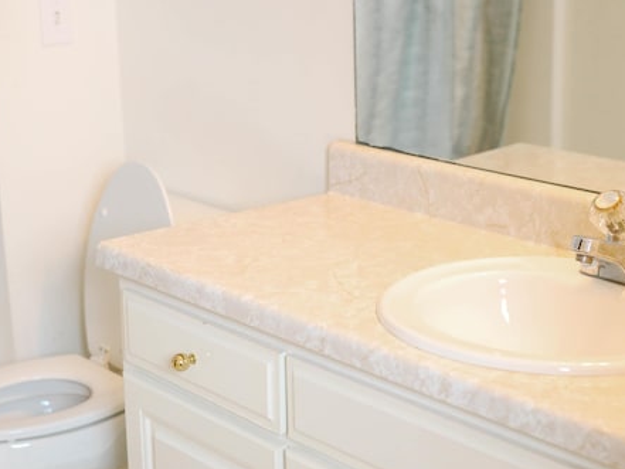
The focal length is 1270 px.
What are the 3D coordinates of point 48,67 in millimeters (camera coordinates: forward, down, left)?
(2671, -351, 553)

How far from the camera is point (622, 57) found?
5.85 feet

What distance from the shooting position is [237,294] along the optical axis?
1.72 m

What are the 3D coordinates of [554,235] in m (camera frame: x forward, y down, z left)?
(1.90, 0.00, -0.36)

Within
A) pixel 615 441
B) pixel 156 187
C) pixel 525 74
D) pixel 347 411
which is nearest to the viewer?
pixel 615 441

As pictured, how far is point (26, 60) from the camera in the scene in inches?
103

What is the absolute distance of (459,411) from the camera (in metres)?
1.44

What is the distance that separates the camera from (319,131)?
2306 millimetres

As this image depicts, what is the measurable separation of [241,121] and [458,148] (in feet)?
1.83

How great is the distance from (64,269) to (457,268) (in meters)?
1.26

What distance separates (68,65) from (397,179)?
35.7 inches

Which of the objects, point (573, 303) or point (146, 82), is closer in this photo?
point (573, 303)

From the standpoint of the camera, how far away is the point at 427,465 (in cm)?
149

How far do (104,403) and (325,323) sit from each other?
901 millimetres

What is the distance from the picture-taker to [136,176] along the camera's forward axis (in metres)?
2.58

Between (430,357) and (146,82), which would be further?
(146,82)

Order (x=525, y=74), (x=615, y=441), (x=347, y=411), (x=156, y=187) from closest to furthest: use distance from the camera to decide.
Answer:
(x=615, y=441) < (x=347, y=411) < (x=525, y=74) < (x=156, y=187)

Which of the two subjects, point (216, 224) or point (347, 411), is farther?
point (216, 224)

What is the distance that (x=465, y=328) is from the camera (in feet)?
5.68

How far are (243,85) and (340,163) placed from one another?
0.33m

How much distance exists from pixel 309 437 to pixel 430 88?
71 cm

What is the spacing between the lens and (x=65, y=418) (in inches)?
90.9

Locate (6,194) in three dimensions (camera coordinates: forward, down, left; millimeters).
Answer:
(2649, -83, 638)
